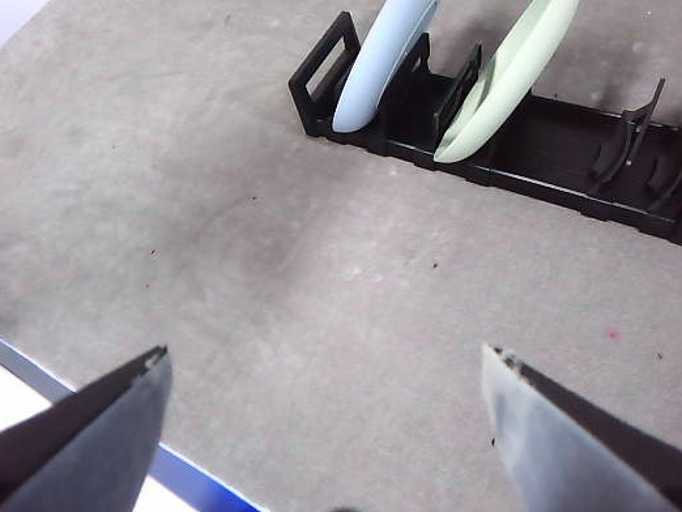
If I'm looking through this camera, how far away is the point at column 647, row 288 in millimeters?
500 millimeters

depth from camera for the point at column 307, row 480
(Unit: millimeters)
477 millimeters

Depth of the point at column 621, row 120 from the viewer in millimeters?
562 millimeters

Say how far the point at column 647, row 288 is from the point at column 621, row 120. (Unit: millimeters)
168 millimeters

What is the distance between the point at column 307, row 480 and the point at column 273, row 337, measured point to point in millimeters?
131 millimeters

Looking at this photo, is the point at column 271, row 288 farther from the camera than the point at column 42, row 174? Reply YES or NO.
NO

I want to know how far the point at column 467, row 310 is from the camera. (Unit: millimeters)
523 millimeters

